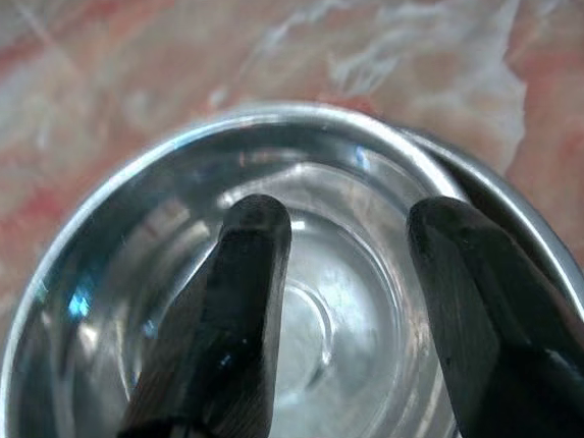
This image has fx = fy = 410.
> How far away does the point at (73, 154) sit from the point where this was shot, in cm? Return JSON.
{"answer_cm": 25.8}
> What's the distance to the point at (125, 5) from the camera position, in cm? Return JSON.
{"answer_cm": 34.3}
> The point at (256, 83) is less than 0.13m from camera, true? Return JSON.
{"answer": false}
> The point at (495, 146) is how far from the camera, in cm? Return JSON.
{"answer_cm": 17.2}
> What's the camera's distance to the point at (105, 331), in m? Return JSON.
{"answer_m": 0.158}
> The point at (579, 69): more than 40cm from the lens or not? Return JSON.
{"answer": false}
